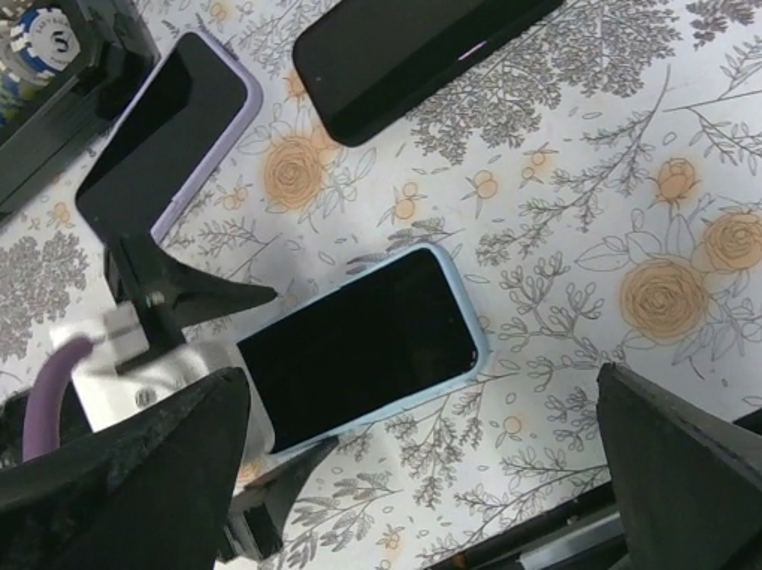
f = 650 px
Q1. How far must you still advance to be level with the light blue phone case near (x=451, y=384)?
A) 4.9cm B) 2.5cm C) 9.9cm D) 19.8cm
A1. C

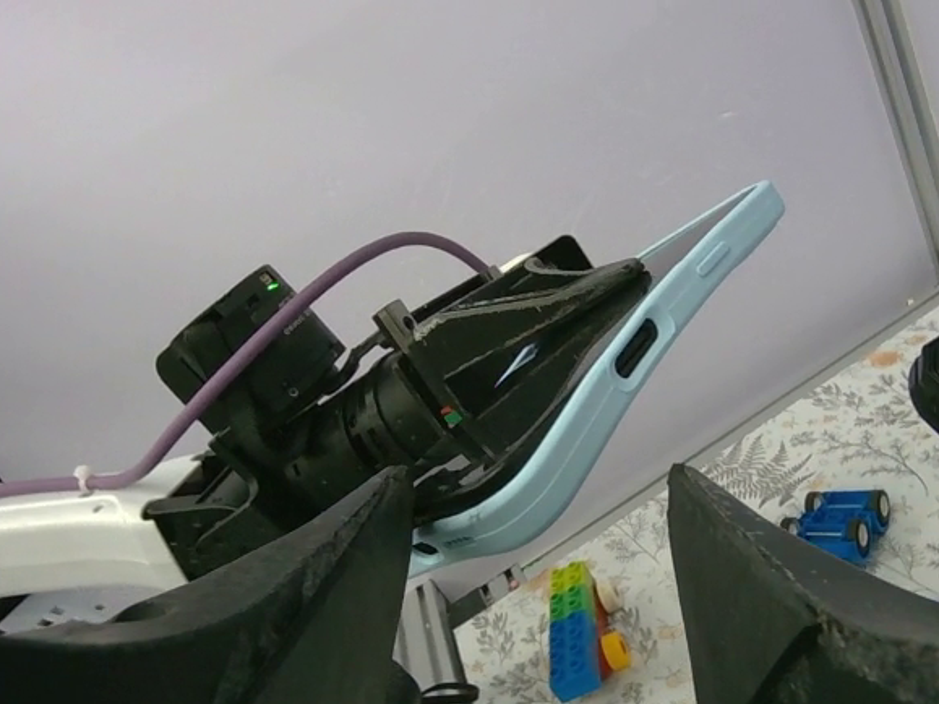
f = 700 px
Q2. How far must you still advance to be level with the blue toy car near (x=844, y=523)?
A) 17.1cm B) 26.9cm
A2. A

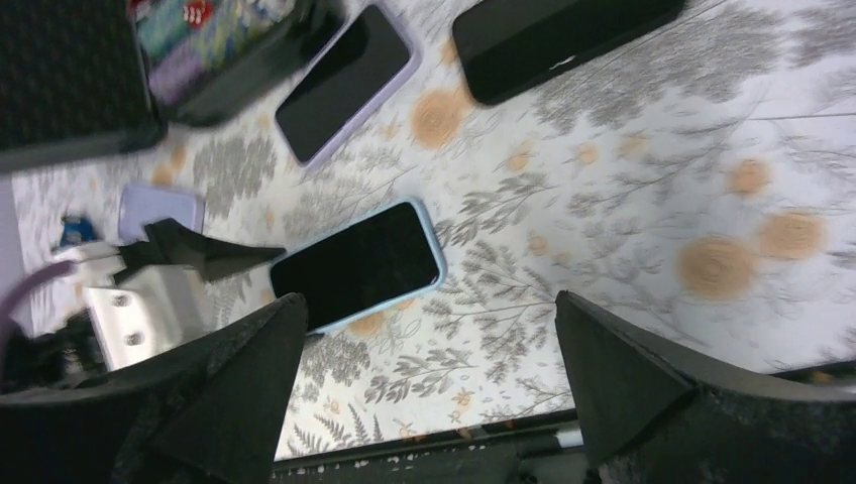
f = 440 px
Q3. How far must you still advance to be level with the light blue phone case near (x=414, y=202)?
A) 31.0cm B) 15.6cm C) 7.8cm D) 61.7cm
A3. B

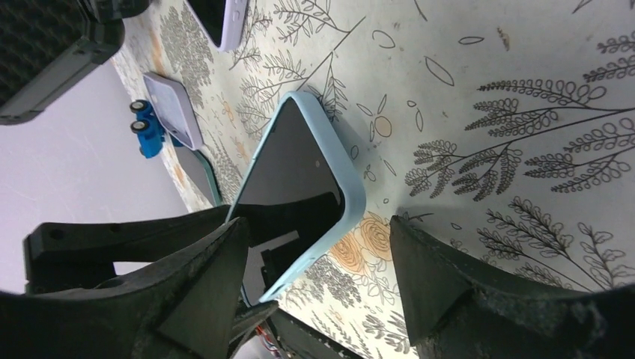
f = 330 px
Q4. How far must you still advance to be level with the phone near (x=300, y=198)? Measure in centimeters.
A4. 1.5cm.

